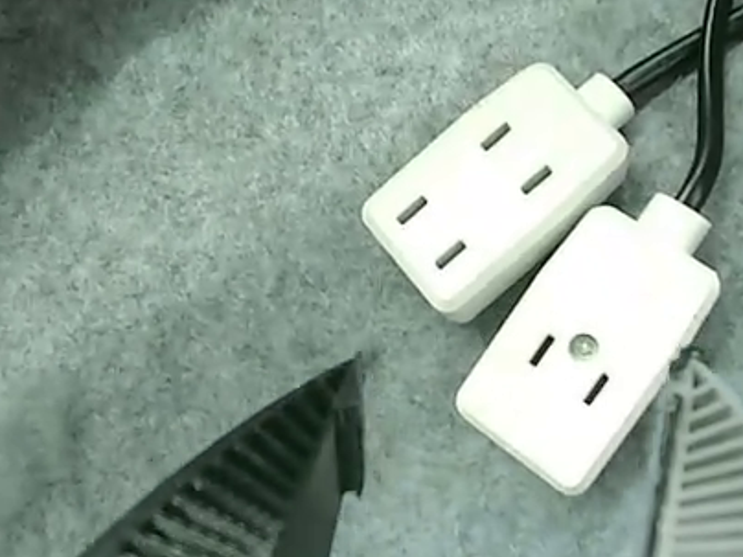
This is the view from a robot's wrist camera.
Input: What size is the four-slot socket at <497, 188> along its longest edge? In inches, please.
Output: Approximately 2.3in.
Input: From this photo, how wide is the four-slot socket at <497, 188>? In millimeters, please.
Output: Approximately 31mm.
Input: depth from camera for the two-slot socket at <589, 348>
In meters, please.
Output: Approximately 0.156m.
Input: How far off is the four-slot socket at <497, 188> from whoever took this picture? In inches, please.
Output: Approximately 6.3in.
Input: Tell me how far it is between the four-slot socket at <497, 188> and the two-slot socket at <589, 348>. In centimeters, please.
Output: Approximately 3.5cm.
